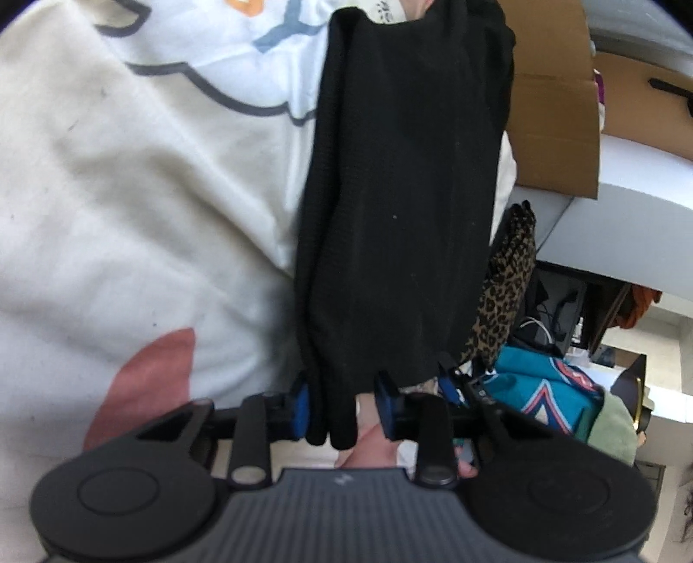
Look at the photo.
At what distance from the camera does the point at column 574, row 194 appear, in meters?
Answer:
Its depth is about 0.456 metres.
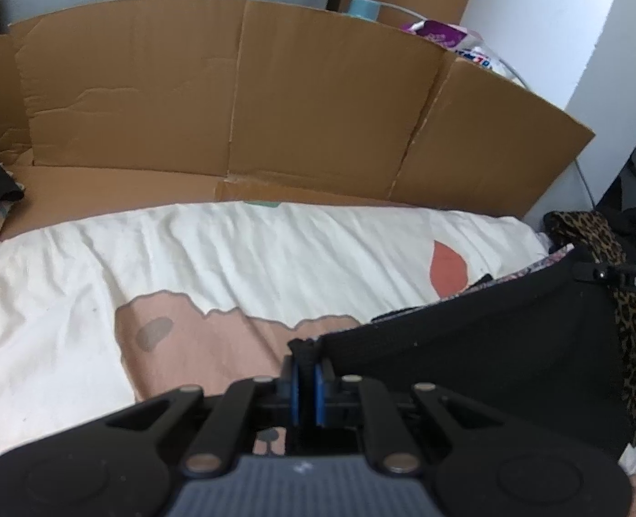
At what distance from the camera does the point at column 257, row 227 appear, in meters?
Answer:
Its depth is about 0.323 metres.
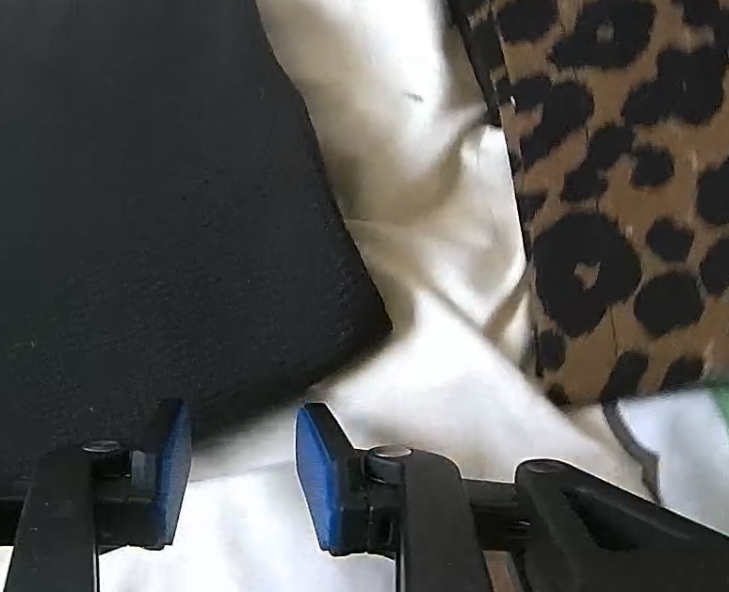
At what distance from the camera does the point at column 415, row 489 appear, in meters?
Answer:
Its depth is about 0.087 metres.
